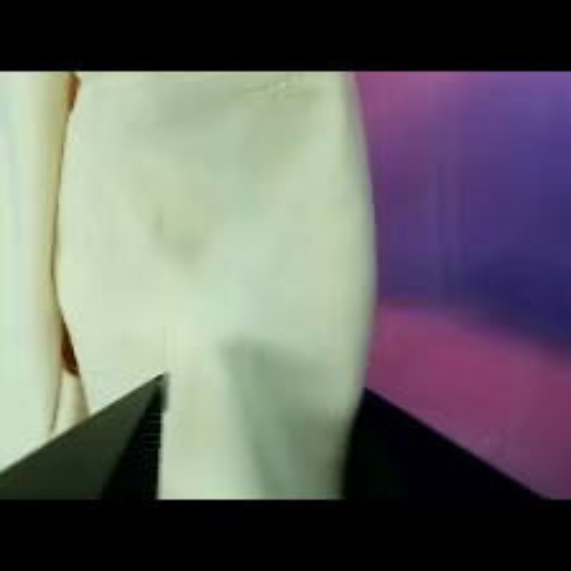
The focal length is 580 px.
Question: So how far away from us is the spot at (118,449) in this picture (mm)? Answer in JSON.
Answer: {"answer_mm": 125}

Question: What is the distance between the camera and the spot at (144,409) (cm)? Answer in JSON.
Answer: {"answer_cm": 14.3}

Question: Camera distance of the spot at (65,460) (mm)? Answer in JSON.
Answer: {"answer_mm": 113}

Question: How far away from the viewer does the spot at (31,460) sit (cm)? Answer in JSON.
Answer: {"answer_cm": 11.4}

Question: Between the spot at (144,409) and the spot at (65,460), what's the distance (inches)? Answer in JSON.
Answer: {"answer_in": 1.2}

